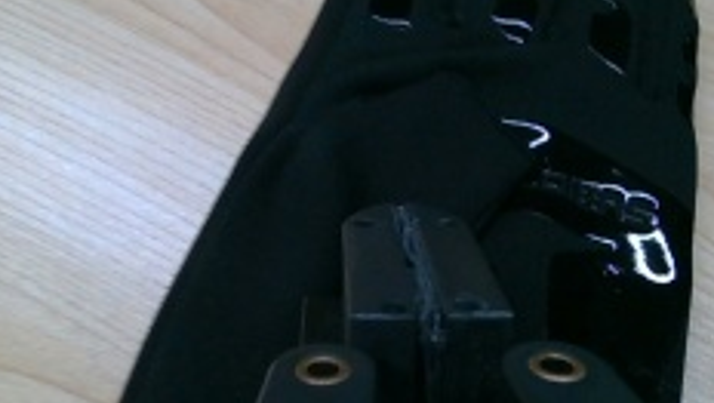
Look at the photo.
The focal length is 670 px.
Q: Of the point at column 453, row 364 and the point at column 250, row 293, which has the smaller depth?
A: The point at column 453, row 364.
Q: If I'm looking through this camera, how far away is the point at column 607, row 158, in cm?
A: 16.8 cm.
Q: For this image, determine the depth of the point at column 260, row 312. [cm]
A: 12.6 cm.
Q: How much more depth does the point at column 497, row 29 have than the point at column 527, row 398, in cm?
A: 12.2 cm.
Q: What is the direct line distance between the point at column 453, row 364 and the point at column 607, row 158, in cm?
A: 11.0 cm.
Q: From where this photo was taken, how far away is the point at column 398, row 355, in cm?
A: 7.6 cm.
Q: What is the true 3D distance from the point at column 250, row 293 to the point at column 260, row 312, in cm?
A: 0.5 cm.
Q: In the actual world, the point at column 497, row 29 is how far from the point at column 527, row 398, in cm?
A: 14.1 cm.
